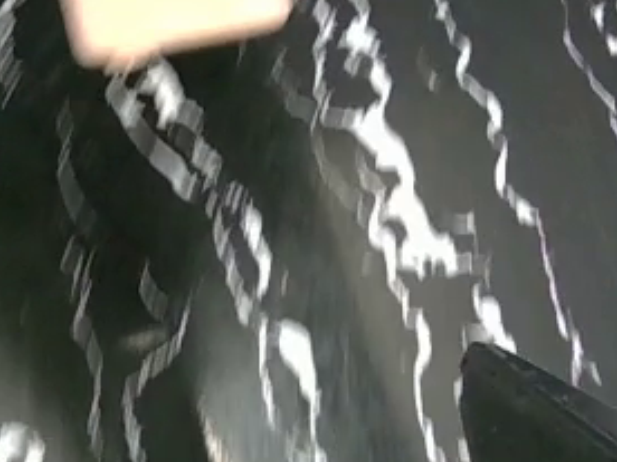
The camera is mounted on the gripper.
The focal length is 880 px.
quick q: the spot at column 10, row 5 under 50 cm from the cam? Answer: Yes
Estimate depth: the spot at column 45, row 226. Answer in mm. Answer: 271
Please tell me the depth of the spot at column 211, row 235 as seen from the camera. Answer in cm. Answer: 28.3
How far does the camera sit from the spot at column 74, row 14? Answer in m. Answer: 0.216
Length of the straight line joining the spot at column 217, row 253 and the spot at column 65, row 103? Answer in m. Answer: 0.068
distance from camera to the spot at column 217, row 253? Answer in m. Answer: 0.285
